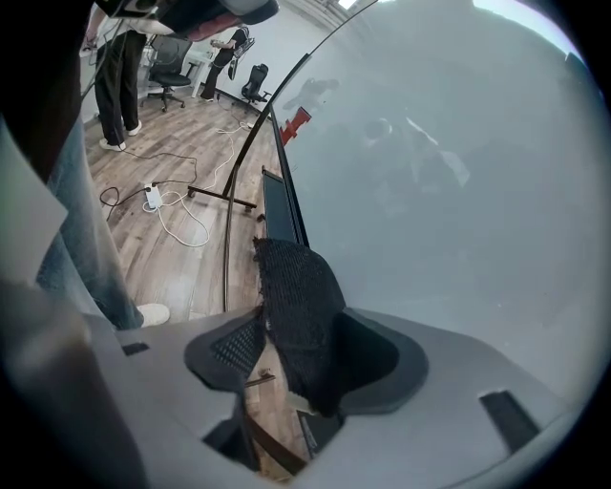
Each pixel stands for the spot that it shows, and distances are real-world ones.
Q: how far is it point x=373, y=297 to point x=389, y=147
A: 12.7 centimeters
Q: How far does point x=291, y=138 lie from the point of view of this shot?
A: 26.1 centimeters
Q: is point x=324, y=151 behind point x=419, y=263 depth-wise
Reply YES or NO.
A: YES
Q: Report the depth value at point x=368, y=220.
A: 11.1 centimeters
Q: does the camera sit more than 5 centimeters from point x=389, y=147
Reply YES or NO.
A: YES
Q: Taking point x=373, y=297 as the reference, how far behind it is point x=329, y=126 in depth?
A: 7.8 centimeters
